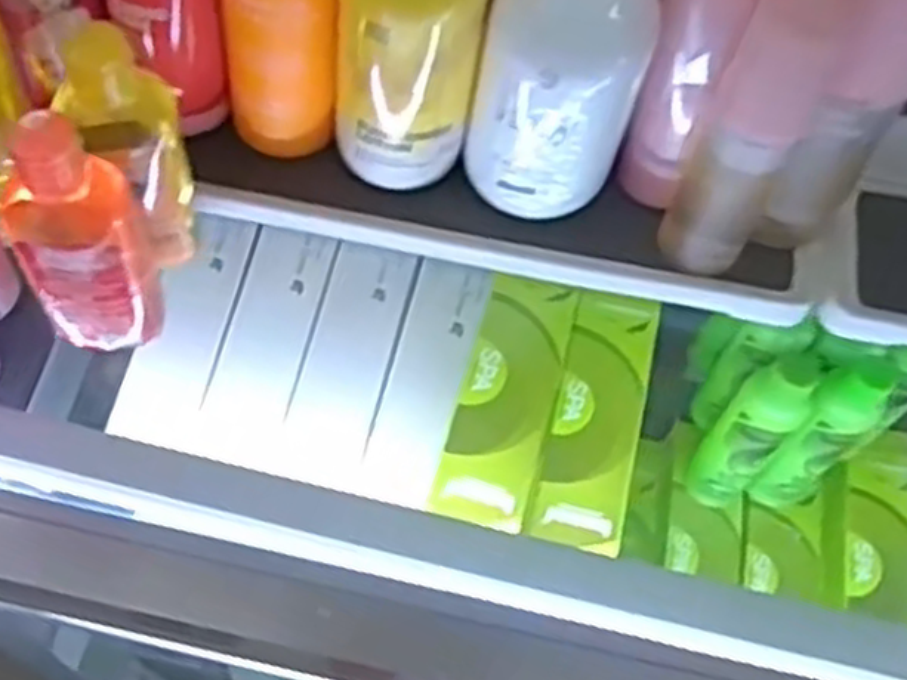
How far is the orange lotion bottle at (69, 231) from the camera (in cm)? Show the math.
Edges: (18, 121), (137, 347)
Actual size ~ 9.7 cm
Size in the image = sqrt((137 - 18)**2 + (347 - 121)**2) = 255 px
Focal length ~ 1030 px
Depth = focal length * actual size / size in the image = 1030 * 9.7 / 255 = 39.2 cm
